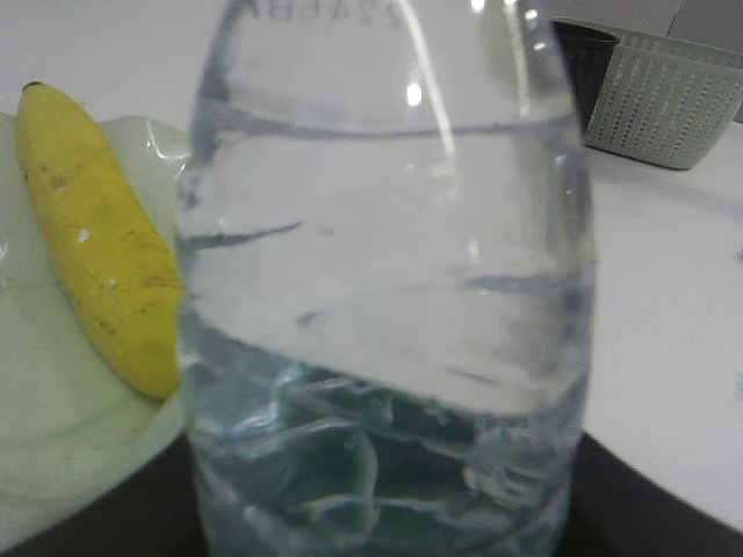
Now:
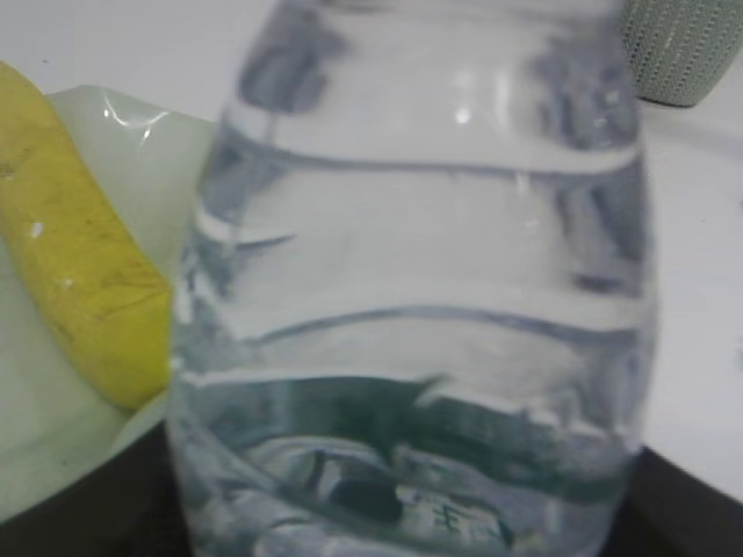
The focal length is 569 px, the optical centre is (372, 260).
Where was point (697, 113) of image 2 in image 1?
[693, 175]
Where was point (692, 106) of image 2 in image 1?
[688, 169]
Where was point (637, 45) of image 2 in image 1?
[634, 111]
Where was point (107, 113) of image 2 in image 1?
[149, 143]
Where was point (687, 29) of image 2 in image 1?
[681, 97]
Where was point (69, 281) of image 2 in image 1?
[112, 281]
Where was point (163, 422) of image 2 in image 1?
on the gripper
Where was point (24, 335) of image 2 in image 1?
[61, 335]
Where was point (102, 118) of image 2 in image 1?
[145, 146]
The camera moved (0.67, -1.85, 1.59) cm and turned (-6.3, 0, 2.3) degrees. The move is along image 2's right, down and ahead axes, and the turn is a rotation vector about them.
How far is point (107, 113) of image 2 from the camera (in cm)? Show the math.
In image 1: (149, 143)
Lens distortion: small
Without the rotation = (149, 143) rotated by (6.3, 0, -2.3) degrees = (137, 85)
Parallax in x = 137 - 107 = 30 px
Pixels from centre = 137 - 372 = -235 px
Depth = (focal length * move right - pixels from centre * move ahead) / parallax = (569 * 0.67 - (-235) * 1.59) / 30 = (381.23 - (-373.65)) / 30 = 754.88 / 30 = 25.2 cm
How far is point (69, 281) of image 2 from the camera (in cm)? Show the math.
In image 1: (112, 281)
Lens distortion: small
Without the rotation = (112, 281) rotated by (6.3, 0, -2.3) degrees = (112, 229)
Parallax in y = 229 - 281 = -52 px
Pixels from centre = 229 - 260 = -31 px
Depth = (focal length * move down - pixels from centre * move ahead) / parallax = (569 * (-1.85) - (-31) * 1.59) / (-52) = (-1052.65 - (-49.29)) / (-52) = -1003.36 / (-52) = 19.3 cm
